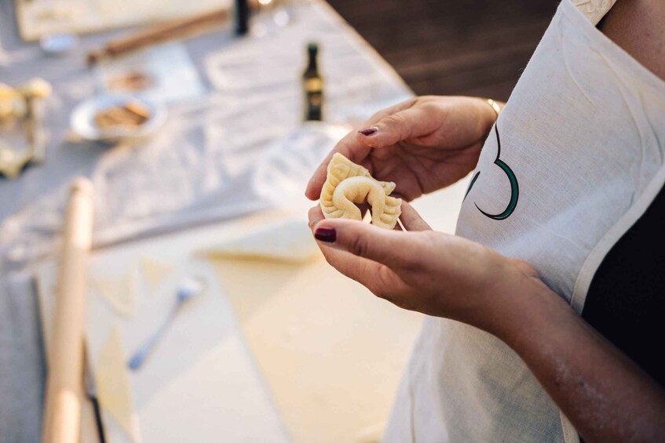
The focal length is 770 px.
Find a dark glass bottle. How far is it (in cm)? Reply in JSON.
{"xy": [312, 86], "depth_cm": 145.3}
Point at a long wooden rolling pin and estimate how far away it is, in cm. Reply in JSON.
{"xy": [159, 34], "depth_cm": 167.6}
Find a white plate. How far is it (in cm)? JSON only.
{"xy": [120, 132], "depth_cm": 145.6}
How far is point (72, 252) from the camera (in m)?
1.23
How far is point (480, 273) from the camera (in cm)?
82.2
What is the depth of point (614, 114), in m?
0.81
